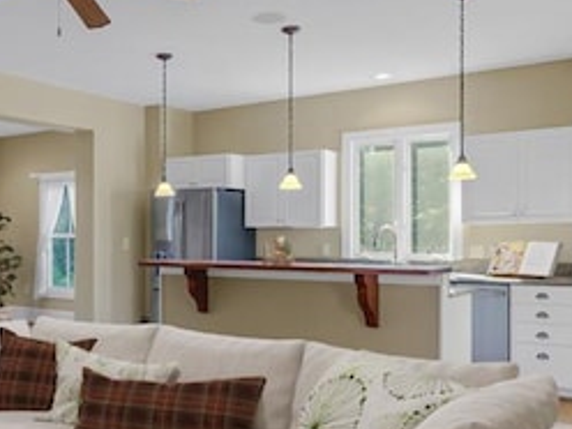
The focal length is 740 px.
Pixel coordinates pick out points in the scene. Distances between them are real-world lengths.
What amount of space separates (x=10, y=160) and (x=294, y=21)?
20.9 ft

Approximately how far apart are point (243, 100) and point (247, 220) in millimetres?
1221

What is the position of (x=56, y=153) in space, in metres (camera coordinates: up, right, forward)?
(0.82, -3.09, 9.53)

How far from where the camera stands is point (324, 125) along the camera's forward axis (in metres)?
7.37

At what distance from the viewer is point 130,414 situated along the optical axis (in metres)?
2.70

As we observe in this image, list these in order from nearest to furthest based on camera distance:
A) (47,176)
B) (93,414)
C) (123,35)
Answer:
(93,414)
(123,35)
(47,176)

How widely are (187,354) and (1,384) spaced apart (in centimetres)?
86

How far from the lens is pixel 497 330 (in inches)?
237

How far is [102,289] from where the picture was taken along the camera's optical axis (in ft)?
23.1

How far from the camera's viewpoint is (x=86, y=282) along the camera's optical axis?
698 centimetres

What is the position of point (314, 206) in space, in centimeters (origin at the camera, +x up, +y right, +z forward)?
(7, 23, 713)

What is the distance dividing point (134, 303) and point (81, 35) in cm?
330

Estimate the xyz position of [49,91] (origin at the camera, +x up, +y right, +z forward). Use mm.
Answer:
(1135, -2174, 6527)

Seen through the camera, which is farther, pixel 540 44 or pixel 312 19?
pixel 540 44

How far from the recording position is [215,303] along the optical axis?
4.94m

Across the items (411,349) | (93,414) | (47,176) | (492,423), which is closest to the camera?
(492,423)

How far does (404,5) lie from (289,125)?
114 inches

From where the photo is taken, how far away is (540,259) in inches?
244

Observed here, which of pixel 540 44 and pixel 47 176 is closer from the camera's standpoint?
pixel 540 44

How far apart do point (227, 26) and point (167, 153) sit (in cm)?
293

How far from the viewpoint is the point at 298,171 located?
7.19 m

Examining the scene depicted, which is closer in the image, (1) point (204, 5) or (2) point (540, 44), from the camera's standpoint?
(1) point (204, 5)

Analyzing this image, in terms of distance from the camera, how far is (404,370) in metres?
2.43
